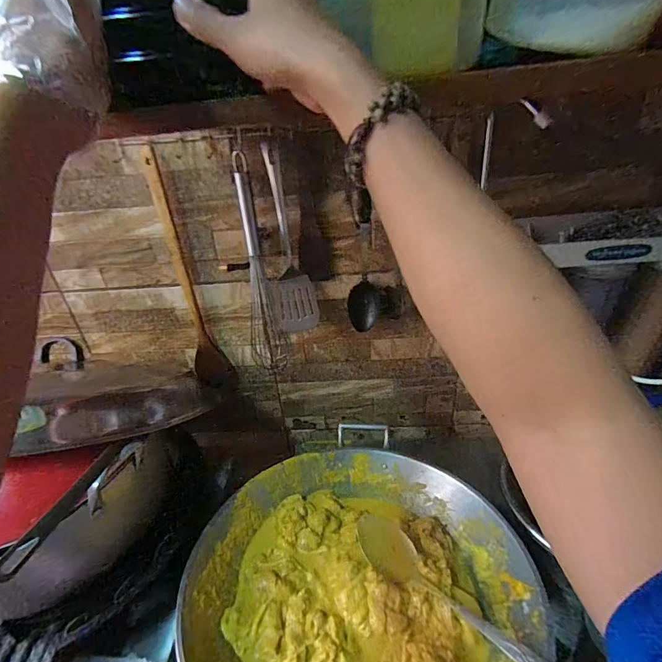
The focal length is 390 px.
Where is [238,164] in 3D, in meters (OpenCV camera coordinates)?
(-0.143, -0.252, 0.601)

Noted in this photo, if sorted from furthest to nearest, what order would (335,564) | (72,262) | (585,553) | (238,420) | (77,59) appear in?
(238,420) > (72,262) > (335,564) > (77,59) > (585,553)

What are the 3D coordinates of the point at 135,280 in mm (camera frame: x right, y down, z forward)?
(-377, -95, 740)

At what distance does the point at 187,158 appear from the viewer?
623mm

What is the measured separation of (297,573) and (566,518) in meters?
0.47

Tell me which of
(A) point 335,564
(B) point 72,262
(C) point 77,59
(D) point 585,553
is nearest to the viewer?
(D) point 585,553

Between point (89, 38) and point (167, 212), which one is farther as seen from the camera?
point (167, 212)

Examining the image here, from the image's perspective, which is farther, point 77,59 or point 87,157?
point 87,157

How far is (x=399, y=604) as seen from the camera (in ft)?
1.58

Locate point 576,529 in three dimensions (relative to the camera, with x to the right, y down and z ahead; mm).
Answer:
(113, 92, 177)

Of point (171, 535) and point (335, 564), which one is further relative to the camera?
point (171, 535)

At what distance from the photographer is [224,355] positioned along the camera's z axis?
2.683 feet

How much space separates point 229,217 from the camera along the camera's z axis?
67.2 cm

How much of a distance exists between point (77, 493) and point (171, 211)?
1.505 feet

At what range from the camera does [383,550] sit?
1.804 feet

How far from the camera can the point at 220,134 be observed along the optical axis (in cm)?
60.4

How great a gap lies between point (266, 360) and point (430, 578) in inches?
18.96

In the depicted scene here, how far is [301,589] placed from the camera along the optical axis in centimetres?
52.1

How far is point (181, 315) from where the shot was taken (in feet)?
2.53

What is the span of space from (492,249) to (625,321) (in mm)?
601

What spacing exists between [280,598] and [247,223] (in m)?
0.56

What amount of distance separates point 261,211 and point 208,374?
37.0 cm

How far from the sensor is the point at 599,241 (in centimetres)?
57.1
